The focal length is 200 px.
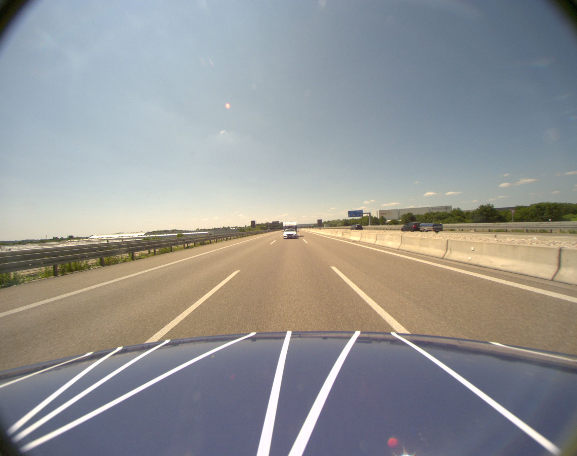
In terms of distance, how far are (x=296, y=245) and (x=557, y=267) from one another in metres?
14.1

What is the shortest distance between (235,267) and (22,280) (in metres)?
7.65

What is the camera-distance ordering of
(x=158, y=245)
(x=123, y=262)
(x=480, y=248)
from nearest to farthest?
(x=480, y=248), (x=123, y=262), (x=158, y=245)

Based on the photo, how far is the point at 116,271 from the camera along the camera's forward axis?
354 inches

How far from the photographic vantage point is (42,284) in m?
7.35

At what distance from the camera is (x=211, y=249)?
16.9 metres

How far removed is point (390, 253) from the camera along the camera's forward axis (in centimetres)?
1125

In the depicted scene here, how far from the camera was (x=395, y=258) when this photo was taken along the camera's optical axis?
31.2 ft

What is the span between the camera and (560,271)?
4803 millimetres

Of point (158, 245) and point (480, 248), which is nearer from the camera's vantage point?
point (480, 248)

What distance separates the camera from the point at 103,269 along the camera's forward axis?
390 inches

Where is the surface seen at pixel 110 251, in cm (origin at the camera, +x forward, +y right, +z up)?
(1068, -944, -109)

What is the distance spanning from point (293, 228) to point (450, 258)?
2453 centimetres

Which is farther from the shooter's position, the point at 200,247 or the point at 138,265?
the point at 200,247

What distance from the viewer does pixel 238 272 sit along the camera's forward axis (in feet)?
25.7

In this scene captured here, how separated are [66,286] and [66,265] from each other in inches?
103

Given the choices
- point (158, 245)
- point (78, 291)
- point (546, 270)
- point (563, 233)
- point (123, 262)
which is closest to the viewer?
point (546, 270)

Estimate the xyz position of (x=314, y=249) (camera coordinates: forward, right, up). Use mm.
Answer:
(14143, 1753, -1373)

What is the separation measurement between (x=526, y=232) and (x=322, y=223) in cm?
3771

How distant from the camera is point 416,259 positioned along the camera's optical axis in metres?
8.98

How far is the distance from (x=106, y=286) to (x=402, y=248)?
13.4 meters

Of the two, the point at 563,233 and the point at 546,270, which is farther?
the point at 563,233

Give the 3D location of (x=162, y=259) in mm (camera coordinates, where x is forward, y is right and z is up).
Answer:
(12380, -7778, -1756)
